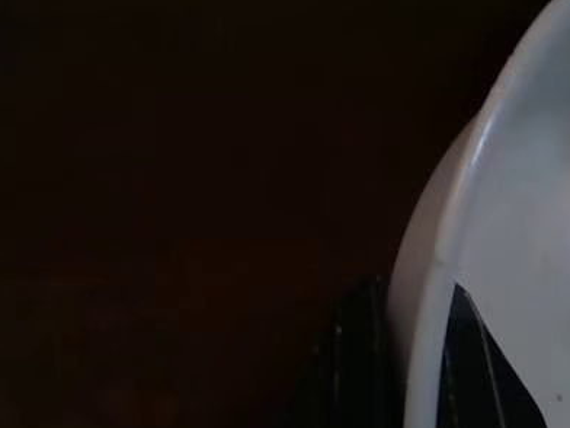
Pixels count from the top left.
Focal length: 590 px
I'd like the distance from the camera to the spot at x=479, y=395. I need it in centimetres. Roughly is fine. 7 cm
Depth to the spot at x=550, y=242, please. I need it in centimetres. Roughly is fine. 12 cm
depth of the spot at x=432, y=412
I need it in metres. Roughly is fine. 0.07 m
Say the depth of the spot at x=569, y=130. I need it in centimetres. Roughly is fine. 12 cm
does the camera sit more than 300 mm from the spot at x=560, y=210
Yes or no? no
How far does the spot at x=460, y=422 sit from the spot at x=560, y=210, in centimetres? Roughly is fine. 8 cm
